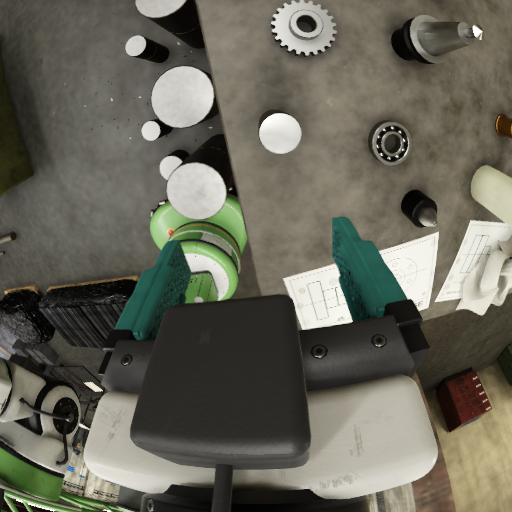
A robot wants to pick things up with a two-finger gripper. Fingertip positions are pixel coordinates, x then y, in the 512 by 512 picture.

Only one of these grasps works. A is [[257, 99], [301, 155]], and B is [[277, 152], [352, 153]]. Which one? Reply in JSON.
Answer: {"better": "A", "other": "finger_hits_object"}

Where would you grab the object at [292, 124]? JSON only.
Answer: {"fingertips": [[252, 144], [302, 114]]}

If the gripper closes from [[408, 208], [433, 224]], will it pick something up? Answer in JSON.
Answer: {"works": true}

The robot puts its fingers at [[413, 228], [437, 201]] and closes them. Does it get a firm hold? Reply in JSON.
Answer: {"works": true}

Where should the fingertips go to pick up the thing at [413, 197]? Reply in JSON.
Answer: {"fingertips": [[409, 232], [440, 196]]}

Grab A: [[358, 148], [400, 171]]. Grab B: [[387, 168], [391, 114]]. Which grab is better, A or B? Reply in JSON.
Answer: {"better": "B", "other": "slips"}

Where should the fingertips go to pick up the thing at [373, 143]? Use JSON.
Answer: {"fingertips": [[378, 168], [397, 114]]}

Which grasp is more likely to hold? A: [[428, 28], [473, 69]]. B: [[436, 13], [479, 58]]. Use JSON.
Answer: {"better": "B", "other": "misses"}

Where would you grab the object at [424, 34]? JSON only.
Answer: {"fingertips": [[448, 12], [465, 57]]}

